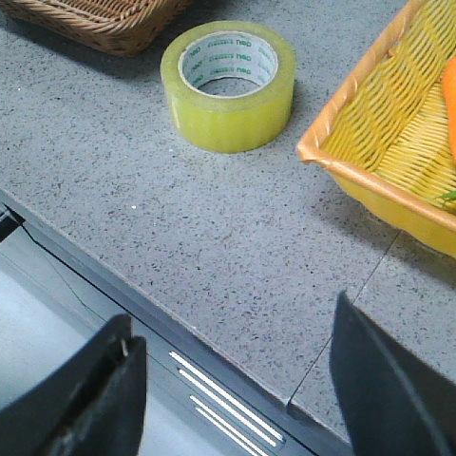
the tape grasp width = 10.2 cm
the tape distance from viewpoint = 41.7 cm
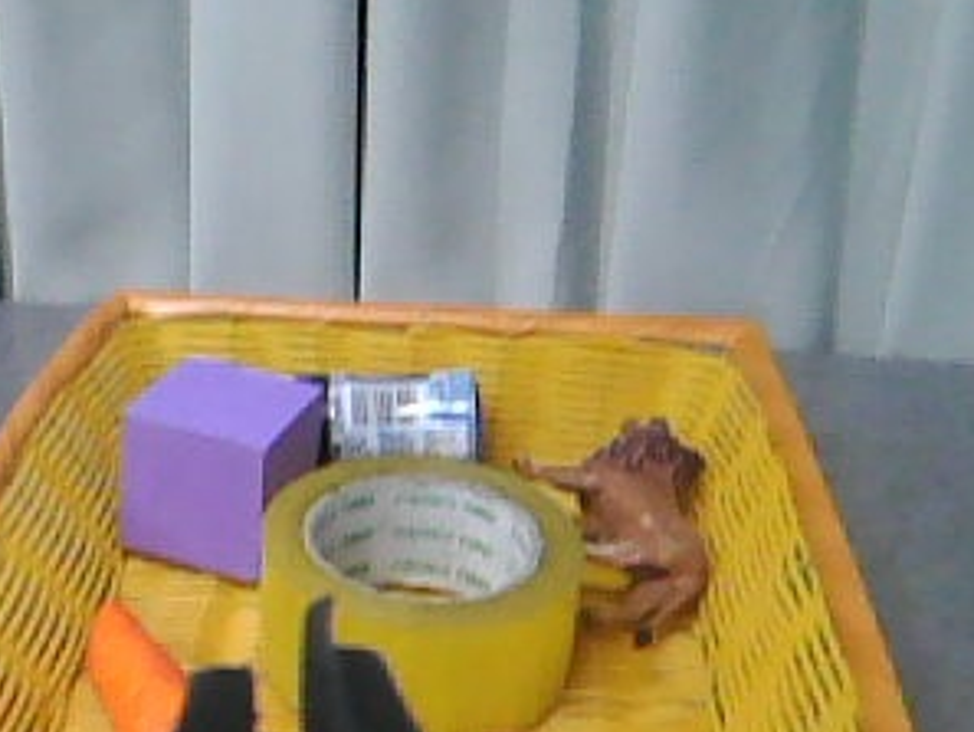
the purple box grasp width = 6.0 cm
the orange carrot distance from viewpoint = 50.2 cm
